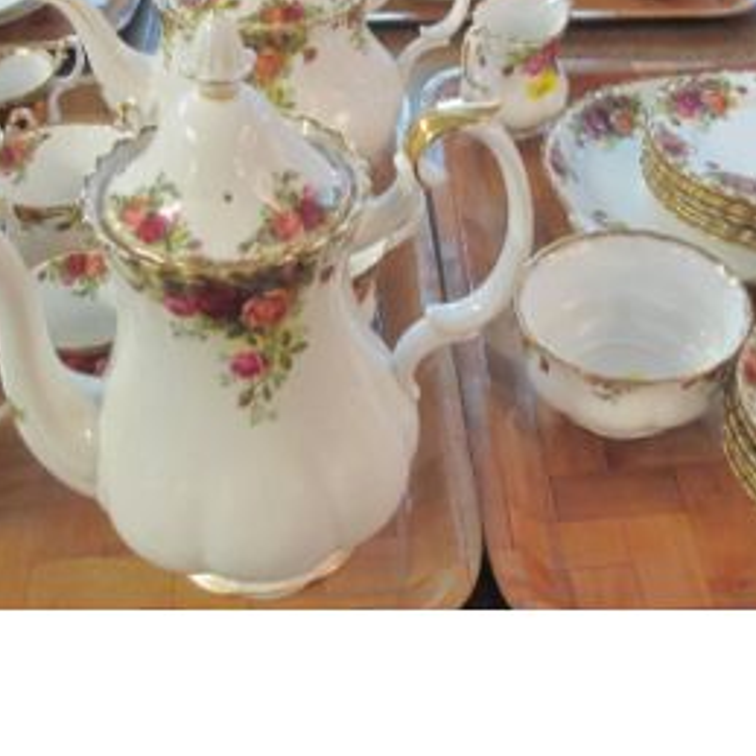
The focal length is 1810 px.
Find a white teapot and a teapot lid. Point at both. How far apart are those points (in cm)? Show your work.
White teapot: at (234, 328), depth ≈ 71.6 cm
Teapot lid: at (226, 173), depth ≈ 70.9 cm
Difference across the image ≈ 6.1 cm
Depth difference = 71.6 - 70.9 = 0.7 cm
Distance = sqrt(difference across the image^2 + depth difference^2) = sqrt(6.1^2 + 0.7^2) = 6.1 cm
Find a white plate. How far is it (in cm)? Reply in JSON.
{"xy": [629, 199], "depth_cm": 102.4}
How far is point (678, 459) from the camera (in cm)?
87.2
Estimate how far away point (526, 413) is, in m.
0.892
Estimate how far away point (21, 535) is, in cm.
83.0
